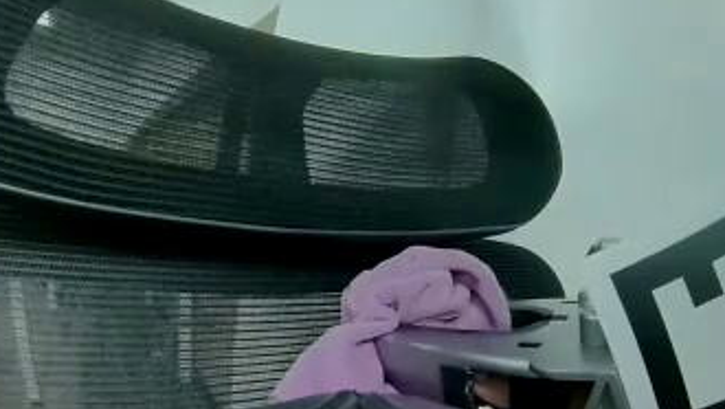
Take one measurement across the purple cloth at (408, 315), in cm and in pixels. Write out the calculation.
True span ≈ 12.8 cm
Edges: (277, 387), (491, 270)
Span in the image = √((491 − 277)² + (387 − 270)²) = 244 px
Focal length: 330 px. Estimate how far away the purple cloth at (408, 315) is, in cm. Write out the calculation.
Distance from the camera = focal length × true span / span in the image = 330 × 12.8 / 244 = 17.3 cm
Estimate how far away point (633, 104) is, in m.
0.302
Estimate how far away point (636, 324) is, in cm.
7.7
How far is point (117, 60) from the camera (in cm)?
12.4
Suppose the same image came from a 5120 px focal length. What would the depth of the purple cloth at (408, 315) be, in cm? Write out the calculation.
Distance from the camera = focal length × true span / span in the image = 5120 × 12.8 / 244 = 268.6 cm
